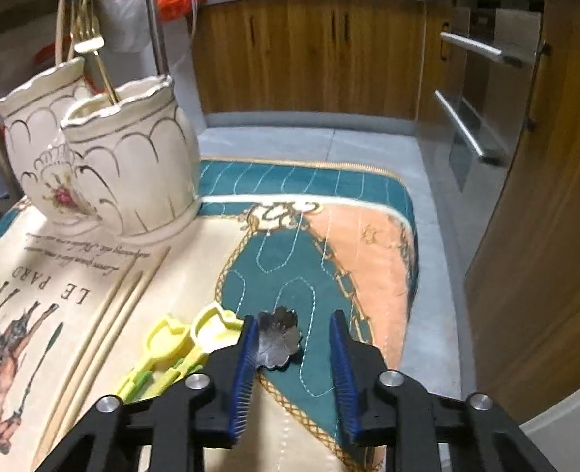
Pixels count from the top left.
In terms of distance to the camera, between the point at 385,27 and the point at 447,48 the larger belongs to the point at 385,27.
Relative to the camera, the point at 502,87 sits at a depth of 0.440 m.
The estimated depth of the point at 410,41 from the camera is 1.140 m.
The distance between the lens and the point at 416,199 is 1.065 m.
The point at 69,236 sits 0.211 m from the camera.
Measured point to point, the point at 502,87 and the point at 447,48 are 0.484 m apart.
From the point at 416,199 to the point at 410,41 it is 0.796 m.
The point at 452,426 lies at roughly 0.058 m from the camera.
